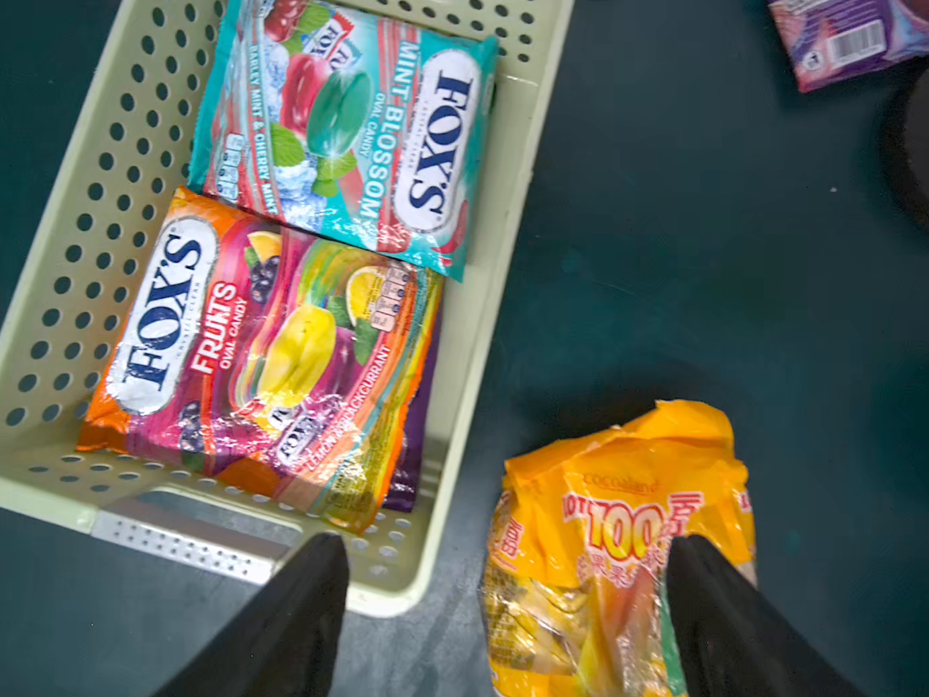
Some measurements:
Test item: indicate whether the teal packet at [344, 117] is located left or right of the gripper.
left
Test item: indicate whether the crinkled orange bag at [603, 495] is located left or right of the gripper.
right
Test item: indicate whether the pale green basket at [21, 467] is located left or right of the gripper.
left
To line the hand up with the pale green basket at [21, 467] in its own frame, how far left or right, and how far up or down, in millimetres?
218 to the left, 65 down
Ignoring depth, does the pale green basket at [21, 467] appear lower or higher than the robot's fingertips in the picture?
higher
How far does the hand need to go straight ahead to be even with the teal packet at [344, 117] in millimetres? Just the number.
216
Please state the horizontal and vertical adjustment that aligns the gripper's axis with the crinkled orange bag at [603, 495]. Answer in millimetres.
53 to the right, 97 down
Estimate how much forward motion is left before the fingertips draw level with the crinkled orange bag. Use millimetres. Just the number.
106
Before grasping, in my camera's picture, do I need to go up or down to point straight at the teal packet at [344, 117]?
up
